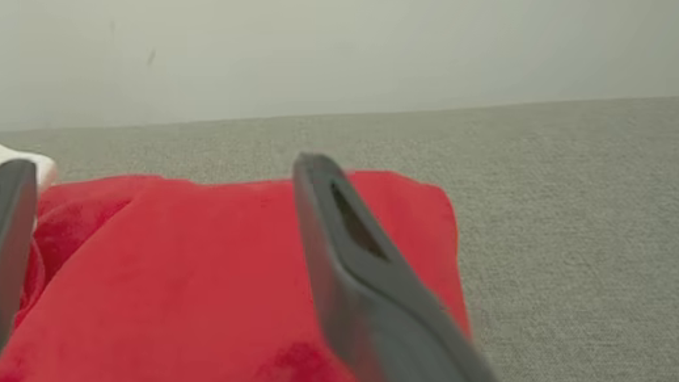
pixel 129,250 observed depth ... 232 millimeters
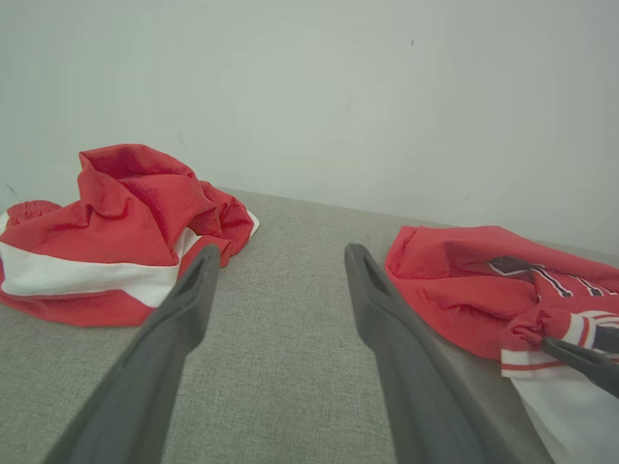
pixel 52,294 observed depth ... 203 millimeters
